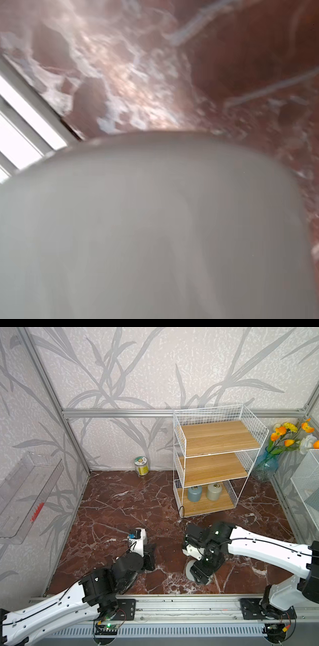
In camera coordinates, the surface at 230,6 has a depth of 16.2 cm.
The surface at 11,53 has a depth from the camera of 19.4 cm.
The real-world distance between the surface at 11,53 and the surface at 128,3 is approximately 7.1 cm.
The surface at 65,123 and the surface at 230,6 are 10.4 cm apart.
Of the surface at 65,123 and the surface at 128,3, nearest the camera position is the surface at 128,3.
